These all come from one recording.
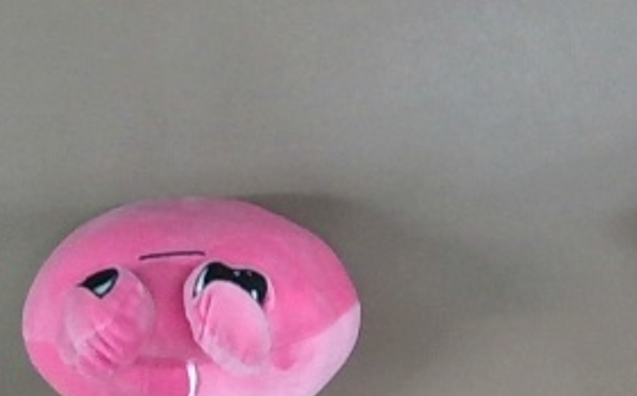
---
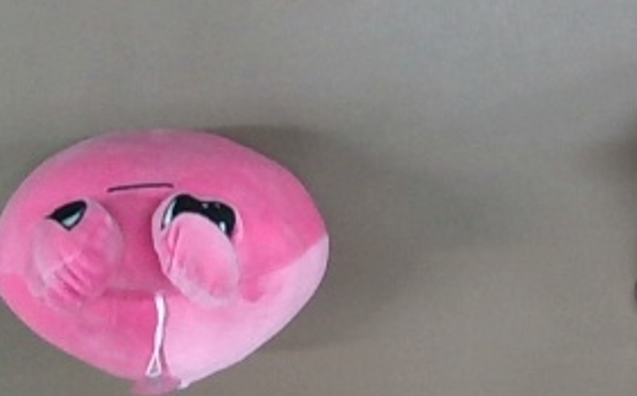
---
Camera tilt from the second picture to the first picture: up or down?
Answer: up
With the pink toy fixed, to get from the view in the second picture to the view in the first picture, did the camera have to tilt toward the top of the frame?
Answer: yes
